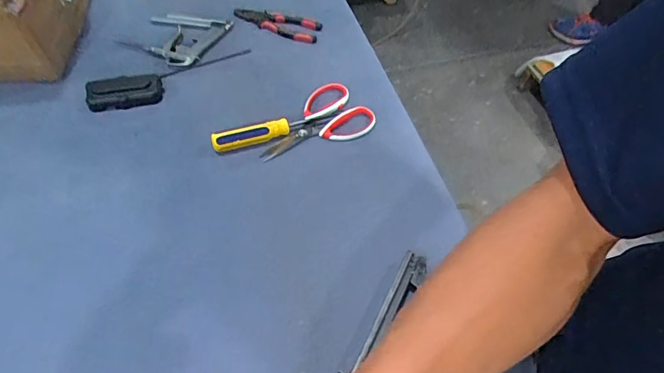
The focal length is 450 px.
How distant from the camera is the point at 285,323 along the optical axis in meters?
0.55

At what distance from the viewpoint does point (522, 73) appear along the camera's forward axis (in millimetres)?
1769

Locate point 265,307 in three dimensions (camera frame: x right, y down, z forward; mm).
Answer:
(-83, 150, 559)

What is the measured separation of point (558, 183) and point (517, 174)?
4.608 feet

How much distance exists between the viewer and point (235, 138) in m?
0.65

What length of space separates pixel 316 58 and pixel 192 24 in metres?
0.22

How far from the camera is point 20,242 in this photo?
57.0 cm

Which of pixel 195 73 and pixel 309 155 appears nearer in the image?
pixel 309 155

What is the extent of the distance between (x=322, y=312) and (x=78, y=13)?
642mm

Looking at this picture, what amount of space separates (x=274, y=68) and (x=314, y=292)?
41.9 centimetres

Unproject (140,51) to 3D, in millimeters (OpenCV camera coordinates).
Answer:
(-319, -226, 750)

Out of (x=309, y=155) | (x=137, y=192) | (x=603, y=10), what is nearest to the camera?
(x=137, y=192)

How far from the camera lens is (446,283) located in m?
0.28

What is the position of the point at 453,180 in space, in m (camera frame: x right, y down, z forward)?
(0.415, -0.022, 1.537)

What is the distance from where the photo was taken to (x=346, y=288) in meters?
0.57

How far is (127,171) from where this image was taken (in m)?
0.62

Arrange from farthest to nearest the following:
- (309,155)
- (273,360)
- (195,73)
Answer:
(195,73)
(309,155)
(273,360)

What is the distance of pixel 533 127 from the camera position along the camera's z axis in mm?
1681

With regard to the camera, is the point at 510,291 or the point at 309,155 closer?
the point at 510,291

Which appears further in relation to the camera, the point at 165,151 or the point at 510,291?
the point at 165,151

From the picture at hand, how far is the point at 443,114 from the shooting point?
1.67 meters

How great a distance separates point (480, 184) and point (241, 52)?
105.1cm

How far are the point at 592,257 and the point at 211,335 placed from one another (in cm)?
41.9
